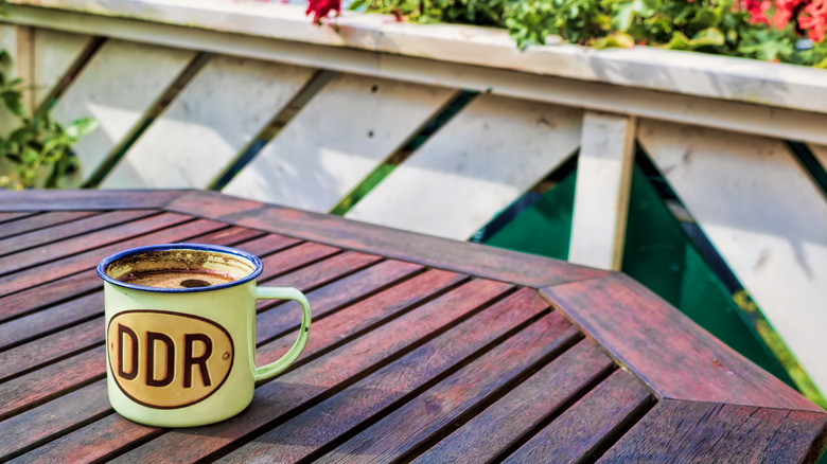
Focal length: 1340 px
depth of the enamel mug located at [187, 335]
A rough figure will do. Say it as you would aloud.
Sixty-eight centimetres.
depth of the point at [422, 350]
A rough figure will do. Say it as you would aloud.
Seventy-eight centimetres.
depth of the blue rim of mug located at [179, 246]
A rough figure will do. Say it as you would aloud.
Seventy-two centimetres.
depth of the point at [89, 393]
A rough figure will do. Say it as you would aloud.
Seventy-two centimetres.
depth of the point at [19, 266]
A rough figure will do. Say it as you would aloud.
Eighty-five centimetres.
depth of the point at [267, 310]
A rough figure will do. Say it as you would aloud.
Eighty-two centimetres.
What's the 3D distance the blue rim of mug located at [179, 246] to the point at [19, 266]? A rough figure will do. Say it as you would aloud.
Eighteen centimetres.
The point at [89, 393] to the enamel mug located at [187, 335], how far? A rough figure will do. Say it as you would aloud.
Eight centimetres.
